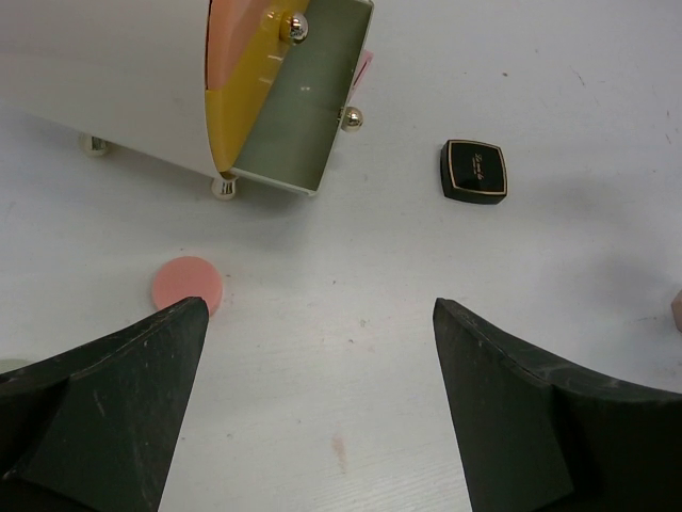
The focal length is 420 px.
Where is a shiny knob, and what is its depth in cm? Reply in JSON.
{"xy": [294, 24], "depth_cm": 29.7}
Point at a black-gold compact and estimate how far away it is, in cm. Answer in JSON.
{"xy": [472, 165], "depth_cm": 43.7}
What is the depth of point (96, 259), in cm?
35.3
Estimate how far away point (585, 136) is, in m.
0.51
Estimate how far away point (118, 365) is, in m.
0.09
